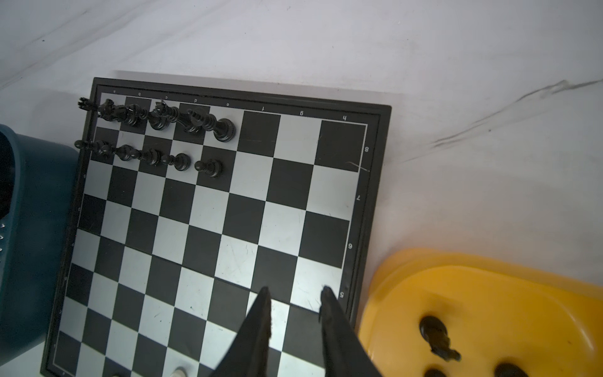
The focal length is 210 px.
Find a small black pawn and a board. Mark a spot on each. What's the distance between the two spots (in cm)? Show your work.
Small black pawn: at (210, 168), depth ≈ 18.4 cm
Board: at (179, 242), depth ≈ 20.0 cm
Gap across the image ≈ 7.5 cm
Depth gap = 20.0 − 18.4 = 1.6 cm
Total distance = √(gap across the image² + depth gap²) = √(7.5² + 1.6²) = 7.7 cm
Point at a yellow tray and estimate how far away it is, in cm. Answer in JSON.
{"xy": [522, 316], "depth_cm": 14.8}
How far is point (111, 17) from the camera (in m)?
0.269
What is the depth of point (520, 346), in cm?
14.8
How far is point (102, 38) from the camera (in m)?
0.271
